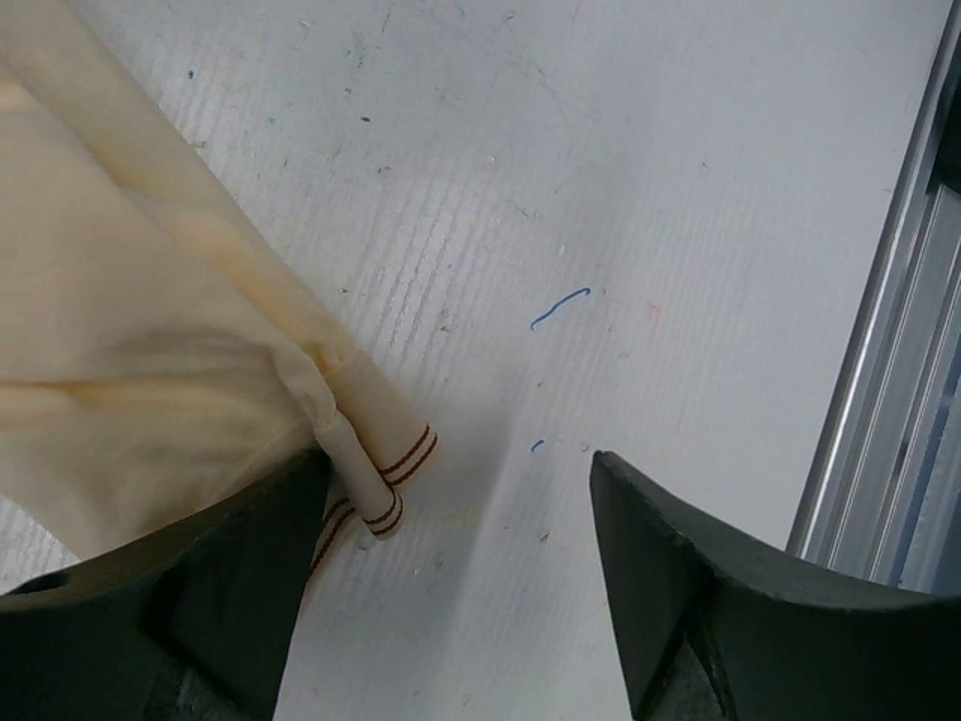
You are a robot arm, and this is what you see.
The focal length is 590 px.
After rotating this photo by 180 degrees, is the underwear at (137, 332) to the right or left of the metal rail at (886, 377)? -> right
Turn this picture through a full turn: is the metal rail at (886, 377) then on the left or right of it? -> right
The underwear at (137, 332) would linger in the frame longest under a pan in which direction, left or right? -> left
